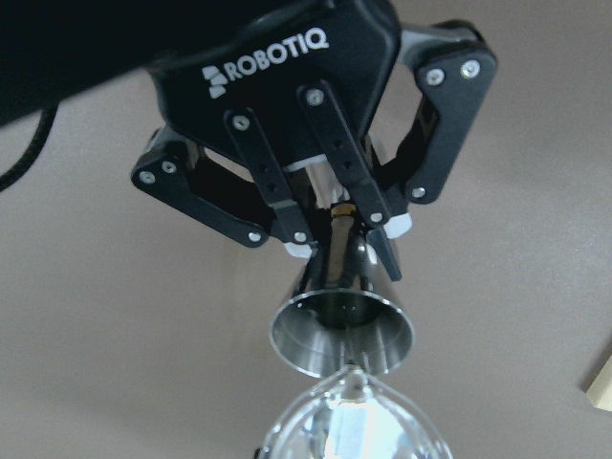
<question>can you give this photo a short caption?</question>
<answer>robot gripper holding a jigger by a glass</answer>
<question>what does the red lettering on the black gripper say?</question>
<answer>the lettering is white, it says robotiq</answer>
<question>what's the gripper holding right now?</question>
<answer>a shiny metal jigger</answer>
<question>Quick one: depth of the surface at 379,17? I need it in cm. Answer in JSON.</question>
<answer>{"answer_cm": 12.2}</answer>
<question>What is the Euclidean distance between the jigger located at 342,331 and the surface at 271,73? I need it in cm. Answer in JSON.</question>
<answer>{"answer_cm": 9.3}</answer>
<question>Can you tell if the jigger located at 342,331 is closer to the camera than the surface at 581,394? Answer in JSON.</question>
<answer>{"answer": true}</answer>
